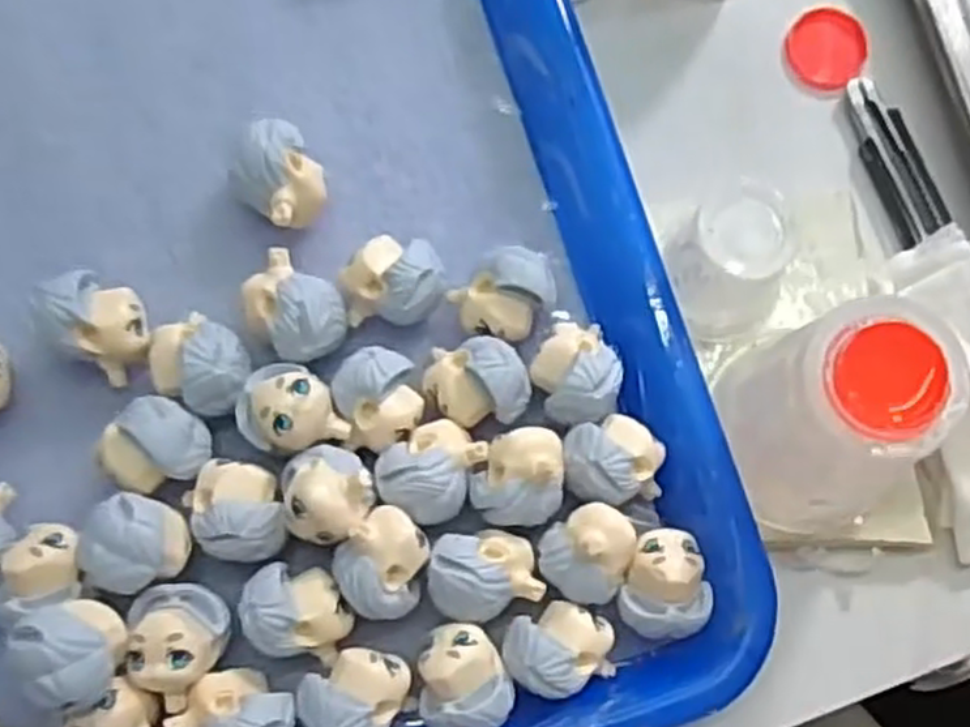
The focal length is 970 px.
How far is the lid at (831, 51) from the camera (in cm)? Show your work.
Endpoints: (827, 6), (827, 96)
True size ≈ 2.8 cm
Apparent size = 96 - 6 = 90 px
Distance from the camera = focal length * true size / apparent size = 970 * 2.8 / 90 = 30.2 cm
